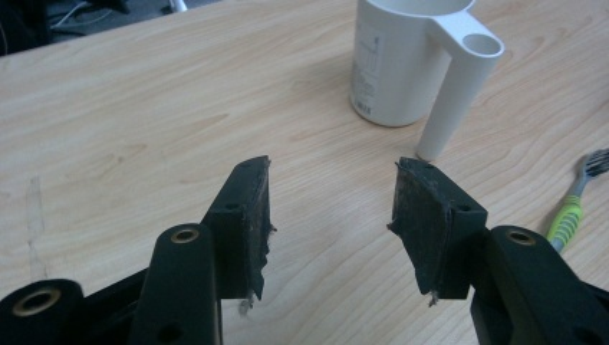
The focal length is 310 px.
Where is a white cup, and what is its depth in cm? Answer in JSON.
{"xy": [428, 53], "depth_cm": 19.7}
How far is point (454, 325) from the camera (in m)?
0.17
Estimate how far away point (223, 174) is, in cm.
23.6
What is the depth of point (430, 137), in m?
0.22
